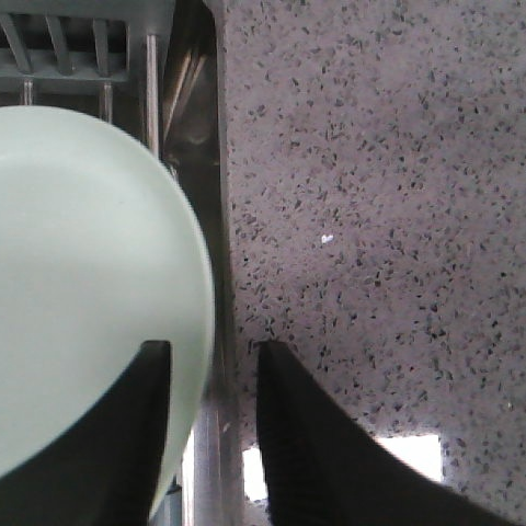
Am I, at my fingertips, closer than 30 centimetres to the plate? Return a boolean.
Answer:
True
